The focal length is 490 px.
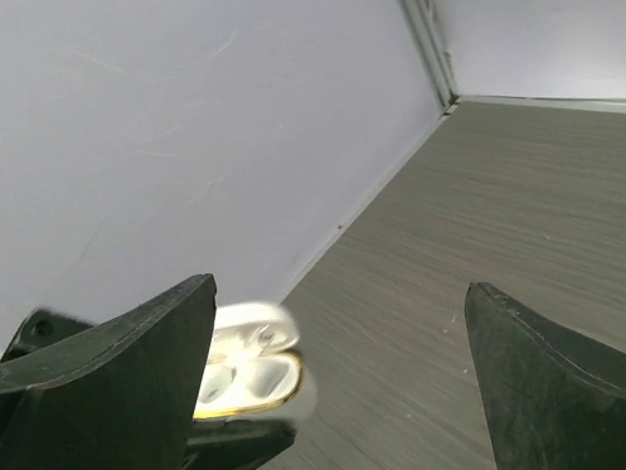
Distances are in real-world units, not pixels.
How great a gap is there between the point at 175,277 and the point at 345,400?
0.951 feet

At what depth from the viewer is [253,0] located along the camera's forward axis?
639mm

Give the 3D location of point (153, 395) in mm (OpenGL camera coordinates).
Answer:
(-34, -35, -108)

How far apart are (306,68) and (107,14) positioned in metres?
0.268

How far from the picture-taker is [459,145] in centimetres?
74.7

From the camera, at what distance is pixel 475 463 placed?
42.5 centimetres

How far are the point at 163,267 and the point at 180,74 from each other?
247 millimetres

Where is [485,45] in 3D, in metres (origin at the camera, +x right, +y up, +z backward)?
(0.279, 0.305, -0.776)

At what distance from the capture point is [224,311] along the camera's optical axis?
7.68 inches

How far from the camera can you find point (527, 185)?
61.9 centimetres

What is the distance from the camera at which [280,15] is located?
0.666 m

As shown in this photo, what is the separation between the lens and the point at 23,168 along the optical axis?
0.544 m

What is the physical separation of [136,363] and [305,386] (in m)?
0.099

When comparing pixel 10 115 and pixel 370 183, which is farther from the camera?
pixel 370 183

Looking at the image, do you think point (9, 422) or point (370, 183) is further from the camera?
point (370, 183)

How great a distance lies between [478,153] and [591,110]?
162 mm

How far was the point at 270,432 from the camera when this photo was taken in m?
0.187

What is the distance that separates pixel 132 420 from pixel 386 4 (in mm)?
785

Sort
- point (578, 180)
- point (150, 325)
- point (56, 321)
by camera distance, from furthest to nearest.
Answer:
point (578, 180) > point (56, 321) > point (150, 325)

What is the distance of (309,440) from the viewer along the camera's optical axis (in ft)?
1.728

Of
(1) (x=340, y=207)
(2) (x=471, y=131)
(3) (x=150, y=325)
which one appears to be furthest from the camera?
(1) (x=340, y=207)

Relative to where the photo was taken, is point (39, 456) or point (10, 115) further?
point (10, 115)

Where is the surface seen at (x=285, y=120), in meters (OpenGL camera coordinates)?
(-0.039, 0.164, -0.713)
